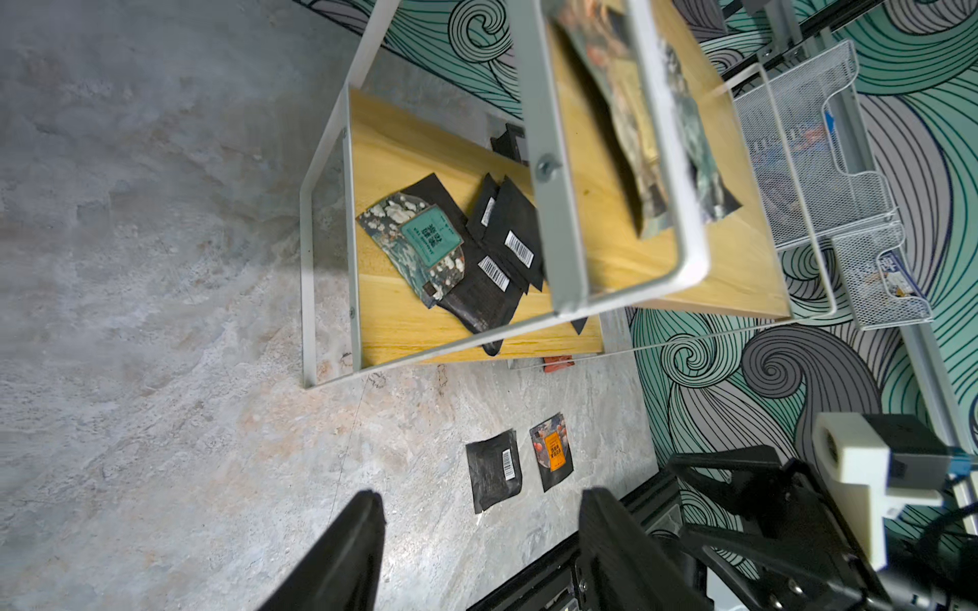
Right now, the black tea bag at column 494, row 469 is 393 millimetres from the gripper tips.
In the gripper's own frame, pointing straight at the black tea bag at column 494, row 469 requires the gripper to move down.
